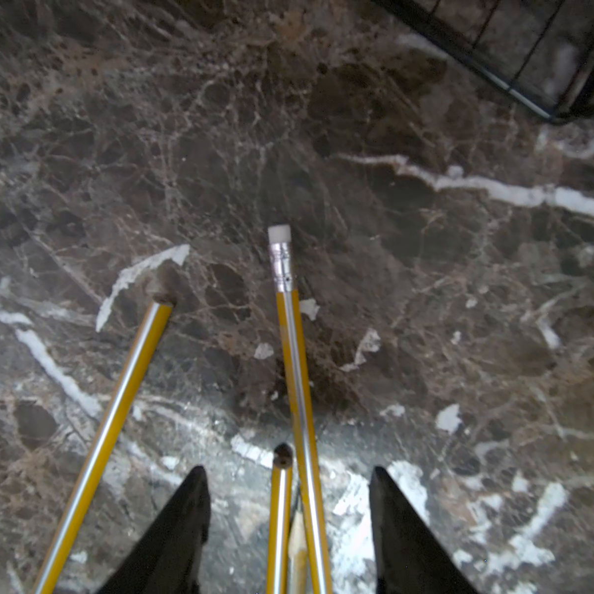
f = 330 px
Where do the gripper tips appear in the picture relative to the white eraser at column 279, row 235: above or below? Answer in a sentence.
In the picture, the gripper tips are below the white eraser at column 279, row 235.
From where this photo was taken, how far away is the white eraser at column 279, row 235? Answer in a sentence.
The camera is separated from the white eraser at column 279, row 235 by 10.7 cm.
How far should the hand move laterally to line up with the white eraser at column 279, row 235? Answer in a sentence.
The lateral shift required before the jaws line up with the white eraser at column 279, row 235 is 0.3 cm to the left.
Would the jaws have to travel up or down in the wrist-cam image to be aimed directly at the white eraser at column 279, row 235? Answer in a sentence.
To point right at the white eraser at column 279, row 235, the image-frame shift for the gripper is up.
